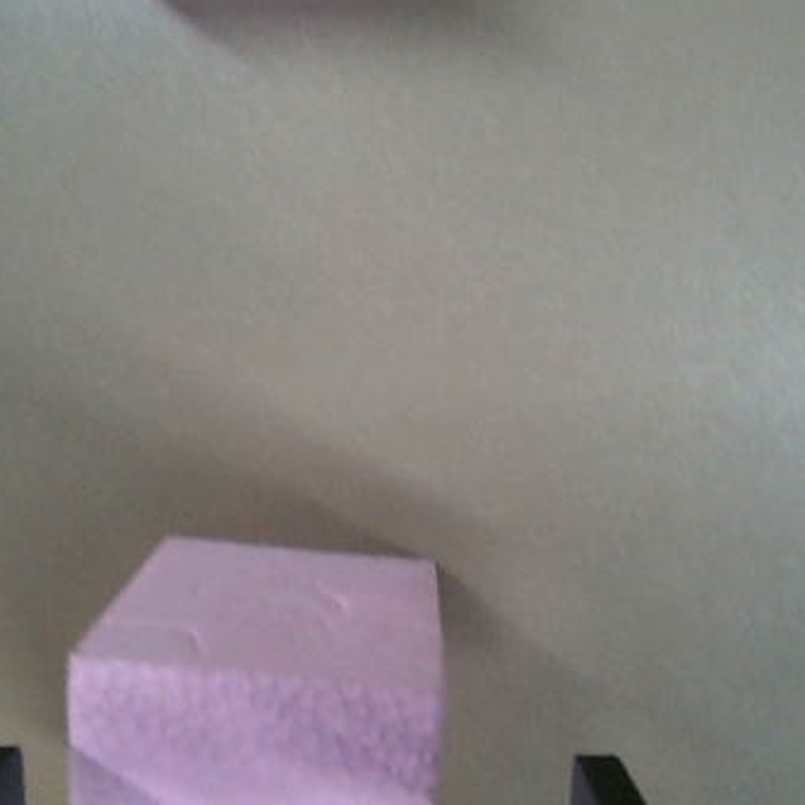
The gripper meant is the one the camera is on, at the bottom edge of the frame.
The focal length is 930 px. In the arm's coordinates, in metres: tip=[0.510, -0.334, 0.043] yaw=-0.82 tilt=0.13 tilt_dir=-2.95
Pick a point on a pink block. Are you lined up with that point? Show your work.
Pink block: pixel (258, 686)
Spot straight below the gripper: (299, 802)
Error right in the image ≈ -0.003 m
Error up in the image ≈ 0.029 m
Image right, in the arm's axes = (cos(yaw), sin(yaw)) = (cos(-0.82), sin(-0.82)) = (0.682, -0.731)
Image up, in the arm's axes = (-sin(yaw), cos(yaw)) = (0.731, 0.682)
Move = error right · image right + error up · image up = -0.003 · (0.682, -0.731) + 0.029 · (0.731, 0.682) = (0.019, 0.022) m
Goal = tip + move = (0.510, -0.334) + (0.019, 0.022) = (0.529, -0.312) m
Distance to move = √(0.019² + 0.022²) = 0.029 m
Lined up (within 0.02 m)? 0.029 ≥ 0.02, so no
